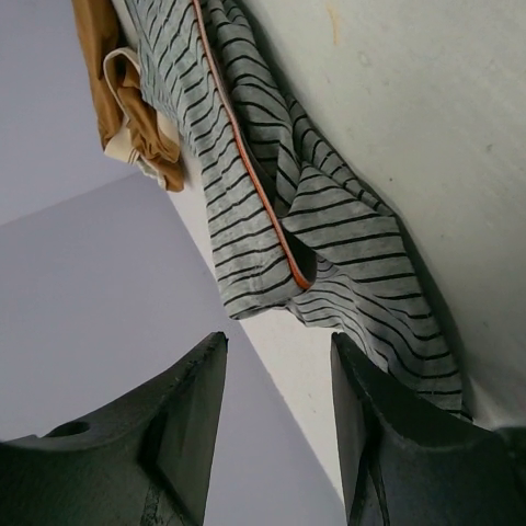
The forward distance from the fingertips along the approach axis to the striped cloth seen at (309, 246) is 0.6 inches.
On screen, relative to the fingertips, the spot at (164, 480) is lower.
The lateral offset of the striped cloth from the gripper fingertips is 0.4 inches right.
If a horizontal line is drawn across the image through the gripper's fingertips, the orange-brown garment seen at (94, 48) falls above it.
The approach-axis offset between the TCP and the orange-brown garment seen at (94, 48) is 13.0 inches.
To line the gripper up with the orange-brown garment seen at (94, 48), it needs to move 7.2 inches left.
